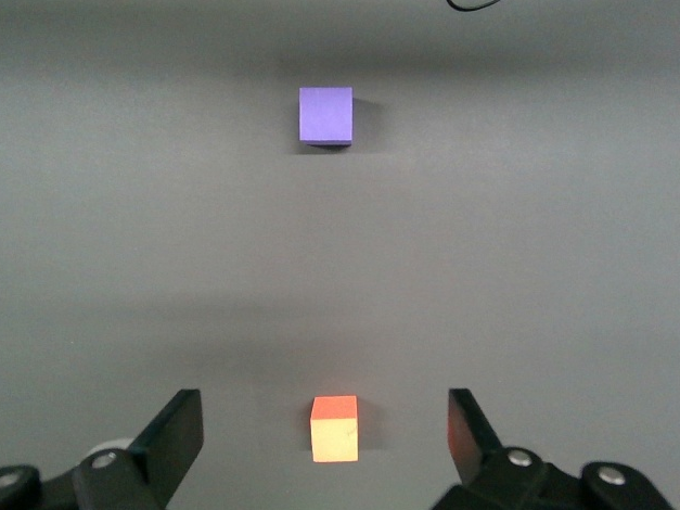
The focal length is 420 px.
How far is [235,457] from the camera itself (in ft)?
2.043

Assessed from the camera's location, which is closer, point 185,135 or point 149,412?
point 185,135

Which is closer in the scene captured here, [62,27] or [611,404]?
[62,27]

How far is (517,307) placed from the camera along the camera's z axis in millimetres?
574

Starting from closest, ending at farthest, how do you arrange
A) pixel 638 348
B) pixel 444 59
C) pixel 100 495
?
pixel 100 495, pixel 444 59, pixel 638 348

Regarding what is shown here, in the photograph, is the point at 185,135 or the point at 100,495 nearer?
the point at 100,495

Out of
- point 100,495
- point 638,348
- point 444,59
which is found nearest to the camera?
point 100,495

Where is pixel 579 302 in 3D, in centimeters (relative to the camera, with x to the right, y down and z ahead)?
(33.0, 6.5, 57.0)

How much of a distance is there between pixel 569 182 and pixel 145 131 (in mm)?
563

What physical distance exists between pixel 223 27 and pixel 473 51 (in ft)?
1.041

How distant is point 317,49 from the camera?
1.740 ft

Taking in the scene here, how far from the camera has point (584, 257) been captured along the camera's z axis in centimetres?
56.0

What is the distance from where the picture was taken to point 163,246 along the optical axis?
57.7 centimetres

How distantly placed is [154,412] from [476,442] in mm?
616

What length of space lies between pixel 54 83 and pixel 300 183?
0.347 metres

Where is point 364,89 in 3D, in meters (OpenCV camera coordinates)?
(0.032, -0.212, 0.536)

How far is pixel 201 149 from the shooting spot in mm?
554

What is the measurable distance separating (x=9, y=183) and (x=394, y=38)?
0.549 m

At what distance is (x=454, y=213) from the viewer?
55.7 cm

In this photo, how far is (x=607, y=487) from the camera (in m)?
0.090

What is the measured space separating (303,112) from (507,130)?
0.865ft

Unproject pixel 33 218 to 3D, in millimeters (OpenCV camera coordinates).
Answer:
(-422, -50, 576)

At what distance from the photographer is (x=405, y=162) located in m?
0.549
